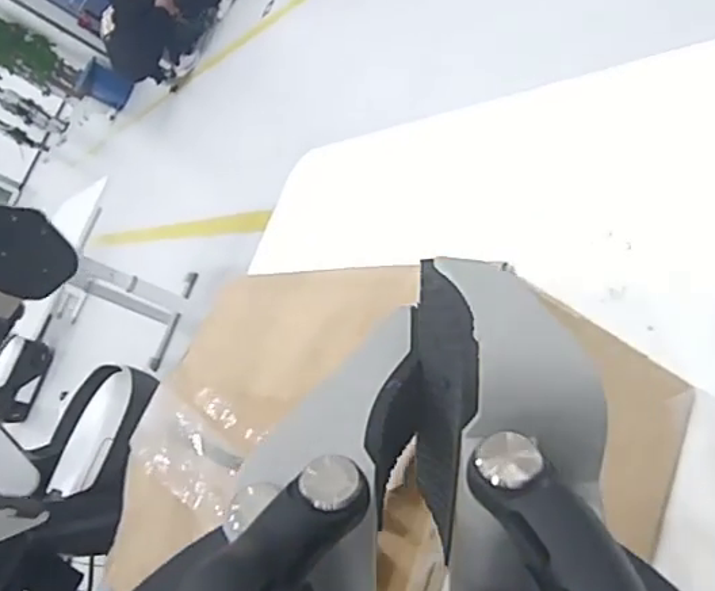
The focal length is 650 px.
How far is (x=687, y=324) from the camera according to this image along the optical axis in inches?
14.17

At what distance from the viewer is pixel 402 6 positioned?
2561 millimetres

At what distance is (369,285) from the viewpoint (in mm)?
337

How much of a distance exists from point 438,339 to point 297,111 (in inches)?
118.69

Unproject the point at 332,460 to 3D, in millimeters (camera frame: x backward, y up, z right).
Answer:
(-87, -22, -4)

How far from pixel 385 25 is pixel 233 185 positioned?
1114 millimetres

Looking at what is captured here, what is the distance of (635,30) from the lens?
142.9 cm

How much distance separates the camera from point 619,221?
43.4 cm

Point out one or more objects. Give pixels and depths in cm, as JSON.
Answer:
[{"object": "box", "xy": [260, 369], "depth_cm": 39.8}]

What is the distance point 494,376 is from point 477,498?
0.77 inches

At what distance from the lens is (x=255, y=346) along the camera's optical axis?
42.2 cm

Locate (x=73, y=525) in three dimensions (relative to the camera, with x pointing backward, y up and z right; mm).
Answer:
(-2160, -736, -921)

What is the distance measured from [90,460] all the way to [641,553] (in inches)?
89.73

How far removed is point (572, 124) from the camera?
0.52m

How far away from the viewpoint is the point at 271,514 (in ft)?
0.27

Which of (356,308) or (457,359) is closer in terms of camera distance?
(457,359)

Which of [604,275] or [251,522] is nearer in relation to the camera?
[251,522]

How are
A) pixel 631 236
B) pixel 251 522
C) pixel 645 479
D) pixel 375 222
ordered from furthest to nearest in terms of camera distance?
1. pixel 375 222
2. pixel 631 236
3. pixel 645 479
4. pixel 251 522
